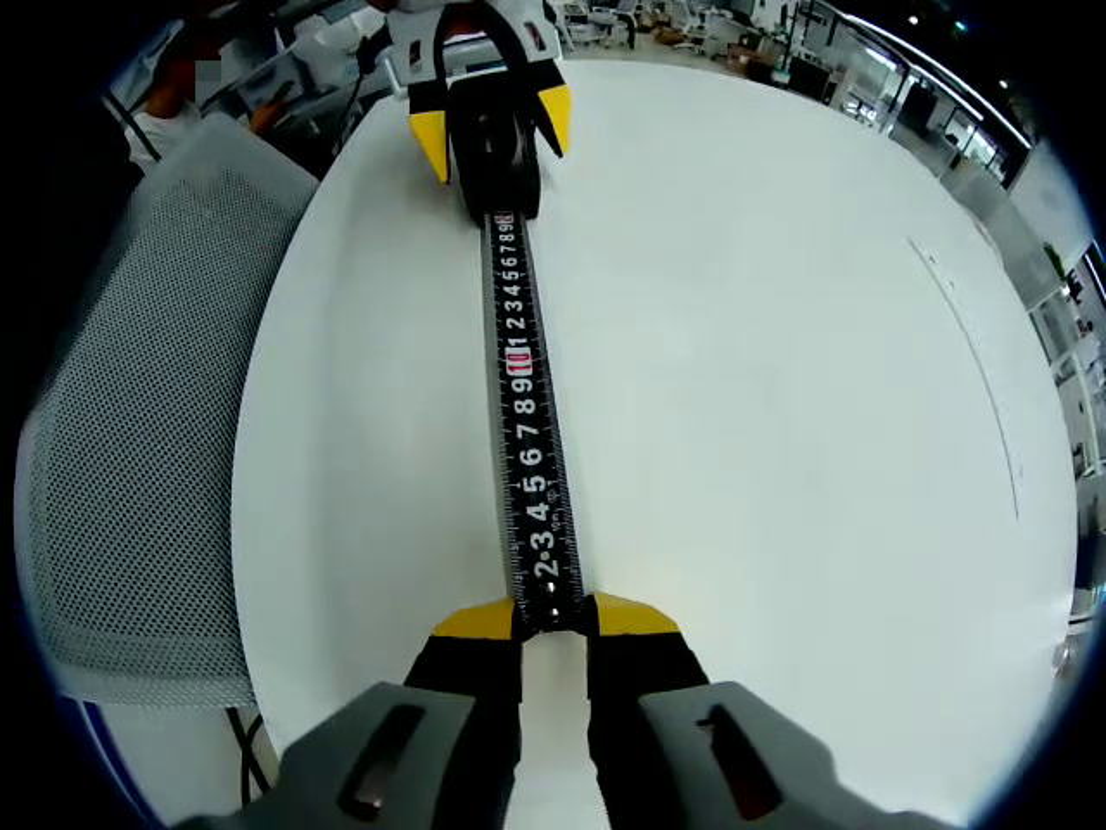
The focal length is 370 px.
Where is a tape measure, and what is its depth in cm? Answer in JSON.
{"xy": [536, 502], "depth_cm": 12.4}
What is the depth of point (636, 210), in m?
0.19
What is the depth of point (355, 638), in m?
0.12
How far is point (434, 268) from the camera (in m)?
0.18
